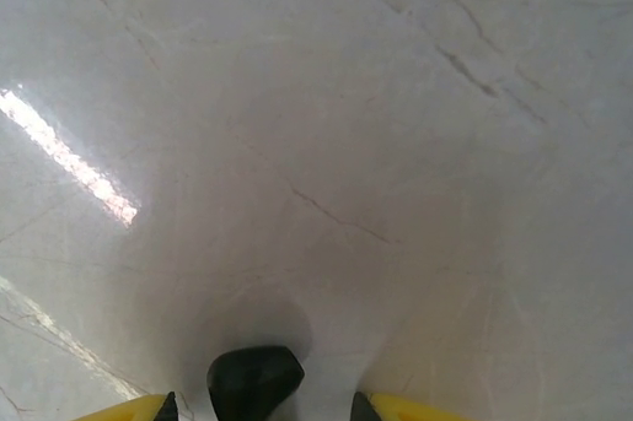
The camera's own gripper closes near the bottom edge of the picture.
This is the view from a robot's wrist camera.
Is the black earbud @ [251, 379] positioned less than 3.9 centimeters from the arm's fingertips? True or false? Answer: true
